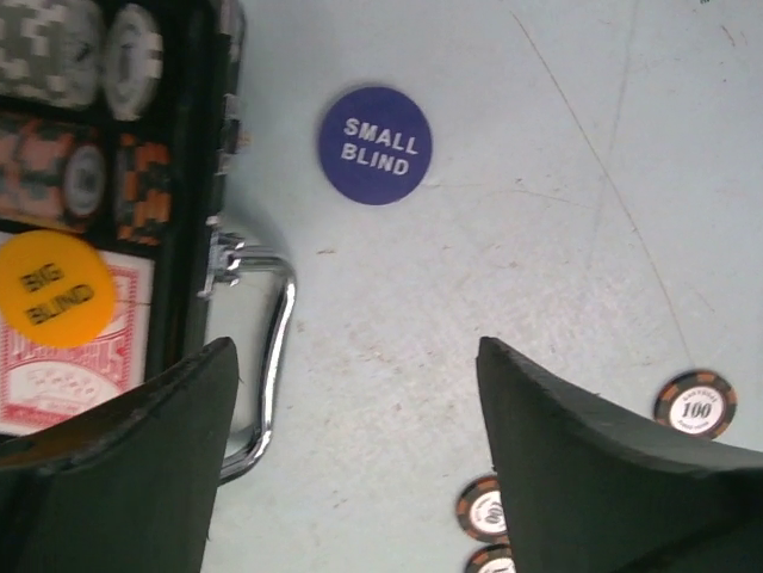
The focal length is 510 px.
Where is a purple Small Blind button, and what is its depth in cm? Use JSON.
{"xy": [374, 143], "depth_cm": 21.5}
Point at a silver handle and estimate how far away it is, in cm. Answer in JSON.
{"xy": [270, 359], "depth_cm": 23.6}
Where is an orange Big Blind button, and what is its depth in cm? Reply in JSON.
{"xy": [50, 288], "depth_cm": 20.0}
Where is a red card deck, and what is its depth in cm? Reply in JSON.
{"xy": [57, 382], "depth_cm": 21.5}
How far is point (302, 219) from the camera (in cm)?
22.4
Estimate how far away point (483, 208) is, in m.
0.224
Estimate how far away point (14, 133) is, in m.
0.173
